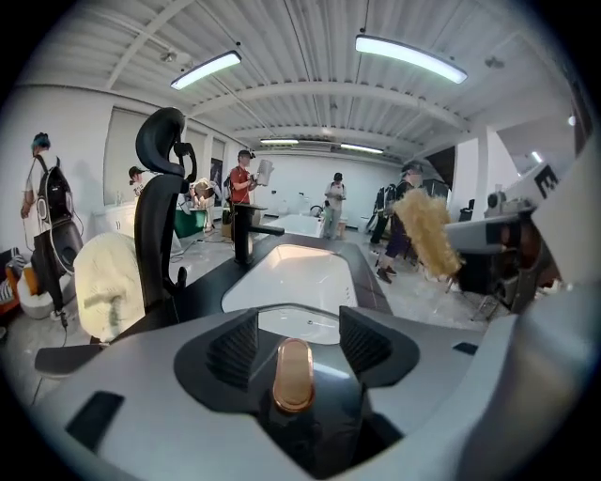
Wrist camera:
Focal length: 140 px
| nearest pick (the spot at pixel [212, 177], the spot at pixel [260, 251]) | The spot at pixel [260, 251] |
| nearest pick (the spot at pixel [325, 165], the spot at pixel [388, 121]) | The spot at pixel [388, 121] |
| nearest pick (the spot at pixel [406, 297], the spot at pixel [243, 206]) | The spot at pixel [243, 206] |
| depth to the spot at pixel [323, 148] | 3.95 m |
